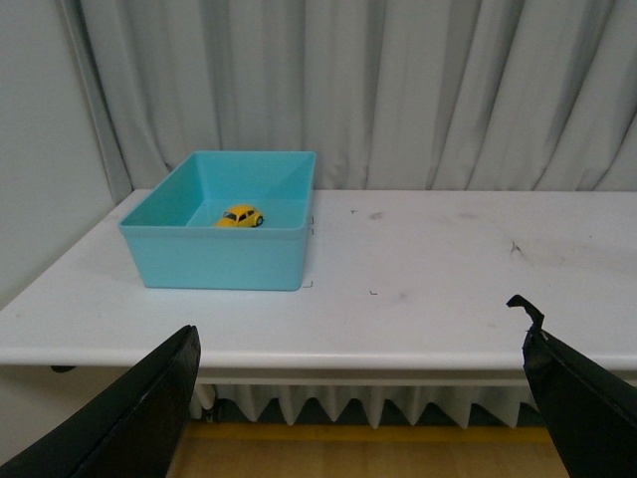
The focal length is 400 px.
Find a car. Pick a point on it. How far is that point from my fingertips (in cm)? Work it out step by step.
Where the fingertips would meet: pixel (353, 328), depth: about 10.2 cm
Car: pixel (242, 214), depth: about 66.7 cm
Ahead = object depth - fingertip depth = 66.7 - 10.2 = 56.5 cm
Right of the fingertips: about -13.6 cm
Down from the fingertips: about -7.2 cm
Total distance = sqrt(ahead^2 + right^2 + down^2) = sqrt(56.5^2 + (-13.6)^2 + (-7.2)^2) = 58.6 cm
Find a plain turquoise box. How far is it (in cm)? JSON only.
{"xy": [186, 216], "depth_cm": 69.5}
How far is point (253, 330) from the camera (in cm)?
46.4
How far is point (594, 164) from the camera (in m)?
0.726
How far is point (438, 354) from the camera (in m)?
0.439
